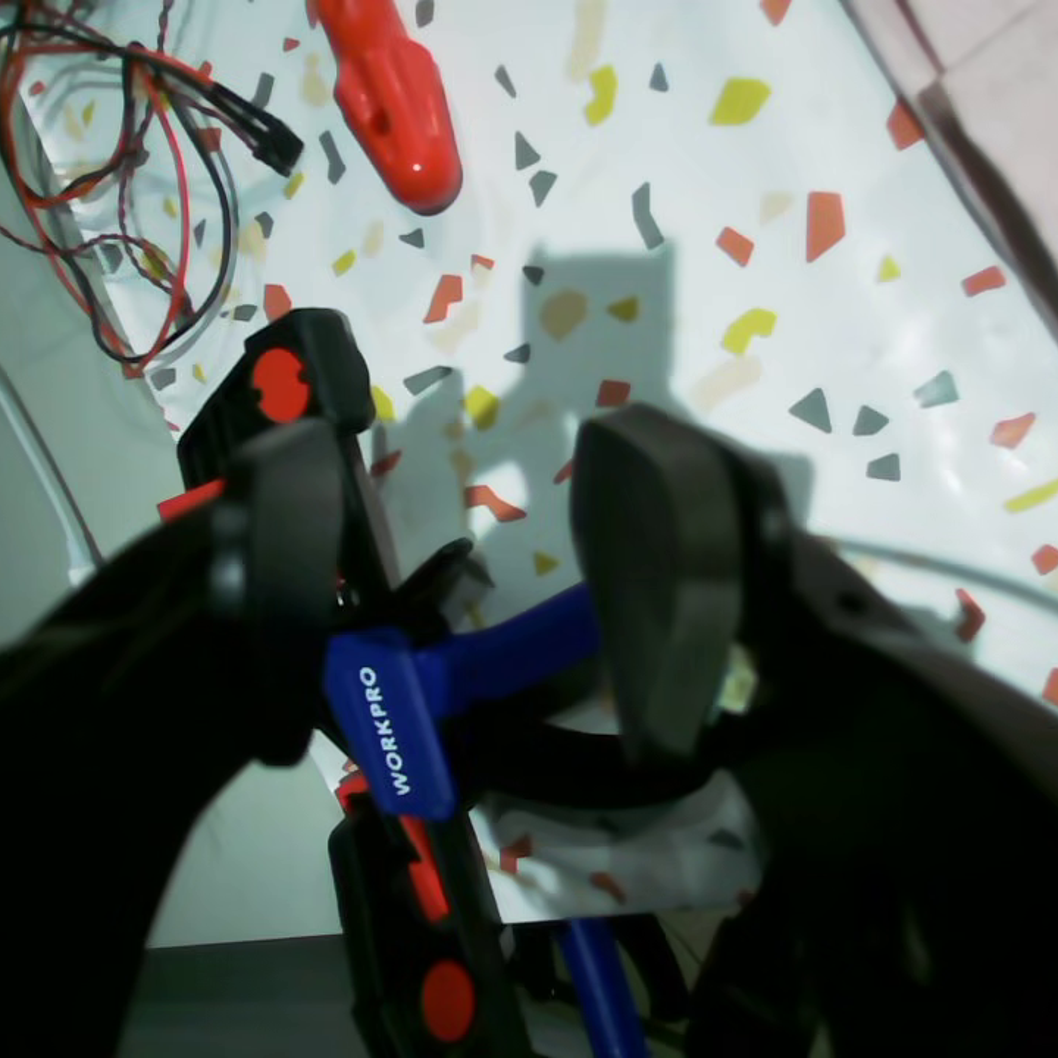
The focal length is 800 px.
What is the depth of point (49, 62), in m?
0.288
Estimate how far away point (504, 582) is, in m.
0.239
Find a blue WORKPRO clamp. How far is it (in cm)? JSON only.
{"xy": [390, 720], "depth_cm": 23.6}
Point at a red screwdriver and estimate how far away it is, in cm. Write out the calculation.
Pixel: (390, 94)
Endpoints: (344, 115), (443, 87)
Span in pixels = √((443 - 344)² + (115 - 87)²) = 103 px
True span ≈ 2.6 cm
Depth = focal length · true span / span in pixels = 800 · 2.6 / 103 = 20.2 cm
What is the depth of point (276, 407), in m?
0.235
